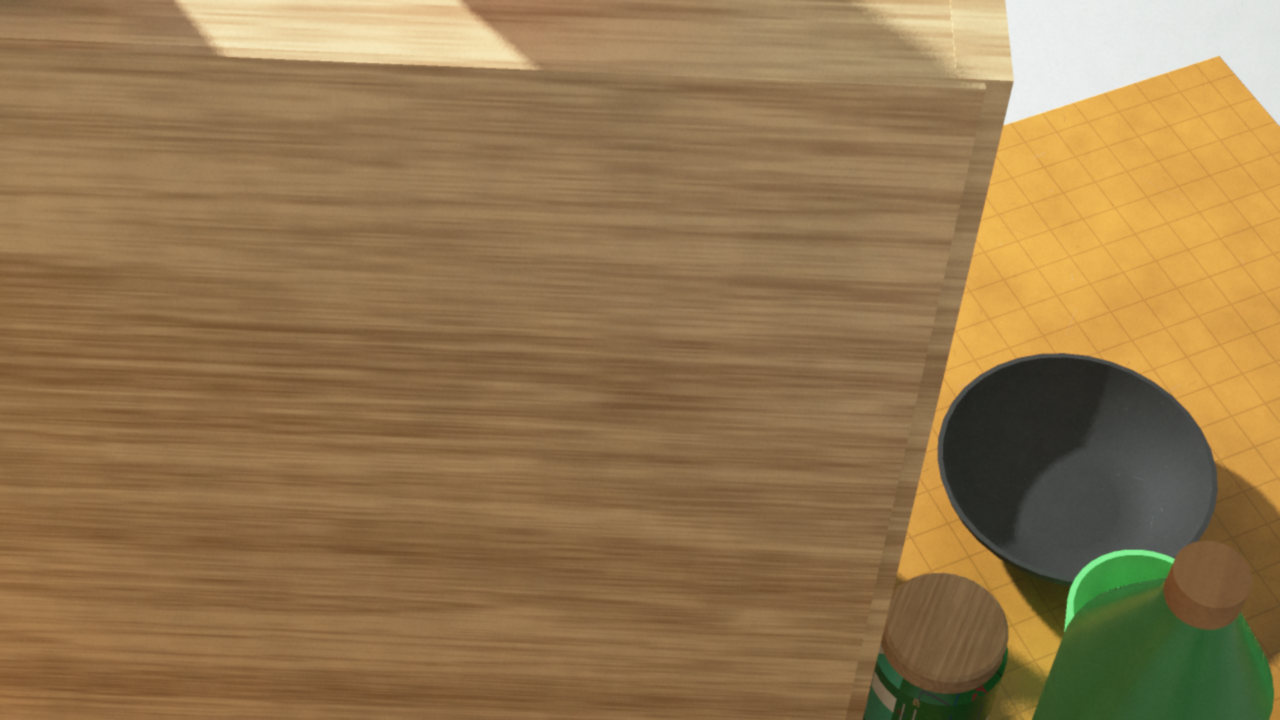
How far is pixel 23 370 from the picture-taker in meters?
0.76

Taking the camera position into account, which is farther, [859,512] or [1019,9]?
[1019,9]

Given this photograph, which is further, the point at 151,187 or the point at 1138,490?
the point at 1138,490

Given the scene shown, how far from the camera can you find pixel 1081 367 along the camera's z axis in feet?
3.94

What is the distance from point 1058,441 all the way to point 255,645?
20.08 inches

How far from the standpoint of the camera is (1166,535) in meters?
1.16

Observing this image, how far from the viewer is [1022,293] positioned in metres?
1.28

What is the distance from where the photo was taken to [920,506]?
46.65 inches

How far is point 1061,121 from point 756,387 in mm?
681

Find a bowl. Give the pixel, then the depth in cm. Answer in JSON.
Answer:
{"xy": [1074, 464], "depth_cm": 120.1}

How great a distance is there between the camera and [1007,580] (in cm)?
115.7

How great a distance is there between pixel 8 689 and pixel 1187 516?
2.055ft

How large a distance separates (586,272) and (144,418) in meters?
0.19

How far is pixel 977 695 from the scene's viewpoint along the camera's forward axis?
39.59 inches

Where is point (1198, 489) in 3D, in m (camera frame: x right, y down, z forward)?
(0.309, 0.072, 1.160)

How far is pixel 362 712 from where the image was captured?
0.96 meters

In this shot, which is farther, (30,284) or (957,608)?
(957,608)

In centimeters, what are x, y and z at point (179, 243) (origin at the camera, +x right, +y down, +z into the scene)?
(-15.4, -3.9, 70.1)
